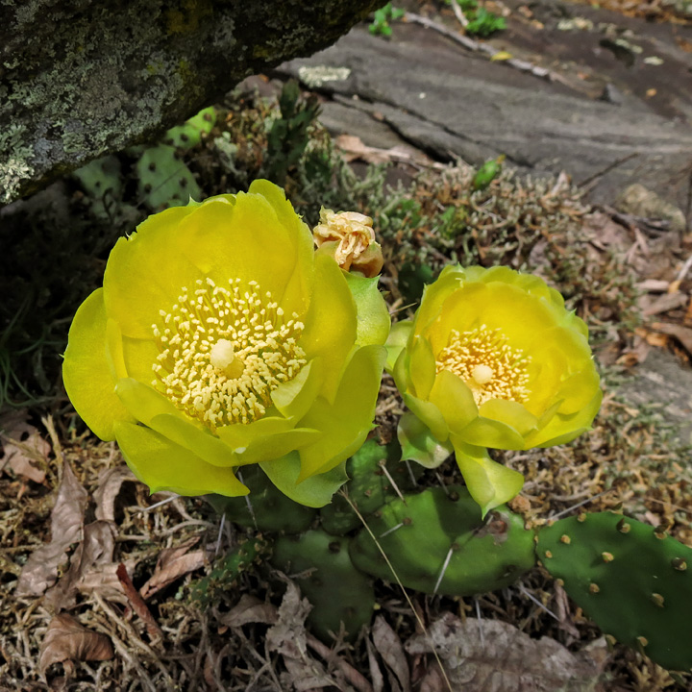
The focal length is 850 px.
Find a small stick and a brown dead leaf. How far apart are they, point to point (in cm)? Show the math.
Small stick: pixel (138, 605), depth ≈ 27.9 cm
Brown dead leaf: pixel (503, 658), depth ≈ 27.5 cm
Gap in the image plane ≈ 12.0 cm
Depth gap = 27.9 − 27.5 = 0.4 cm
Distance = √(gap in the image plane² + depth gap²) = √(12.0² + 0.4²) = 12.0 cm
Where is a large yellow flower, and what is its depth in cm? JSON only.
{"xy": [228, 351], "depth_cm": 22.3}
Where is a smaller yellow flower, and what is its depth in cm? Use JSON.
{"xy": [491, 375], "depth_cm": 26.5}
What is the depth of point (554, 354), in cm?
26.2
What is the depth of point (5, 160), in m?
0.256
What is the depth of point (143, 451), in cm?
20.9
